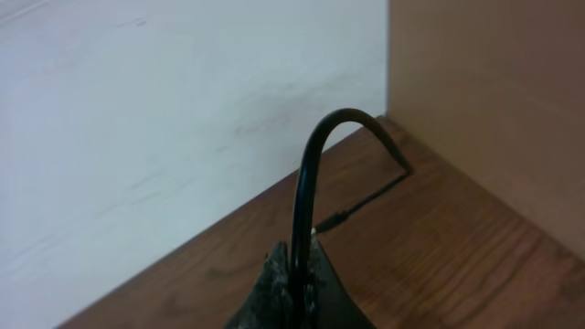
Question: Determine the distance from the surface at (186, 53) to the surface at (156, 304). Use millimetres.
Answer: Approximately 356 millimeters.

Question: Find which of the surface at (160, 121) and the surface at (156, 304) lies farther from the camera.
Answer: The surface at (156, 304).

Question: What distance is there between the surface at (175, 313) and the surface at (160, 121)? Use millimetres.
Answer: Around 274 millimeters, point to point.

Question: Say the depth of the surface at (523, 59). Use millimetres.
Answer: Approximately 280 millimeters.

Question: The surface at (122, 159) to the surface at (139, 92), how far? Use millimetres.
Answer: The distance is about 86 millimeters.

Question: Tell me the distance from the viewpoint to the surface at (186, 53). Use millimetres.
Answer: 309 millimeters or so.

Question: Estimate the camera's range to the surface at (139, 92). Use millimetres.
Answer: Looks like 309 millimeters.

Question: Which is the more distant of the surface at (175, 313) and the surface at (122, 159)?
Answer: Looks like the surface at (175, 313).

